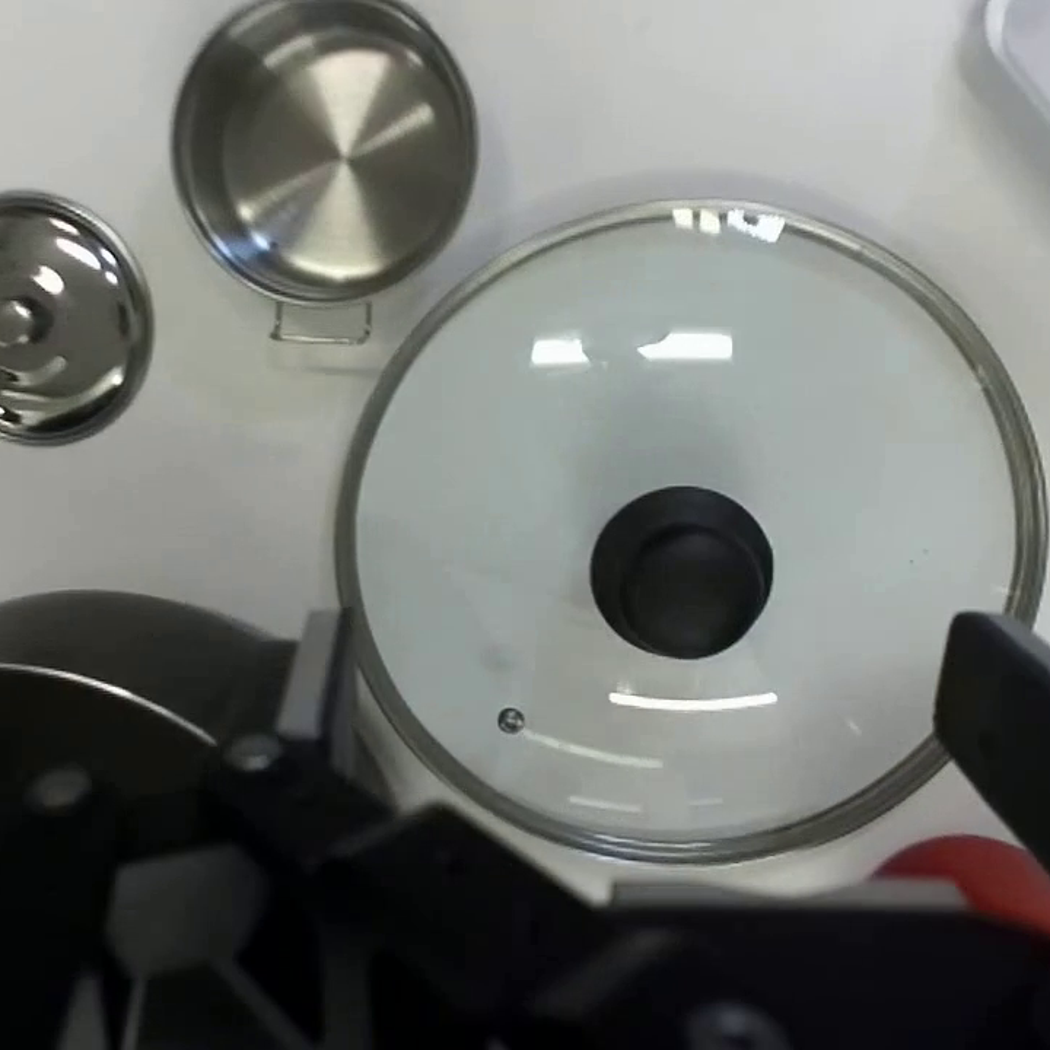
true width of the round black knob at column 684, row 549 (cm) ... 7
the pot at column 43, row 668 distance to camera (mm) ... 324
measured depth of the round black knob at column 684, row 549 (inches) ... 14
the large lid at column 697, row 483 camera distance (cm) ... 40
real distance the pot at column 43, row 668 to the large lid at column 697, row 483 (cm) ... 23
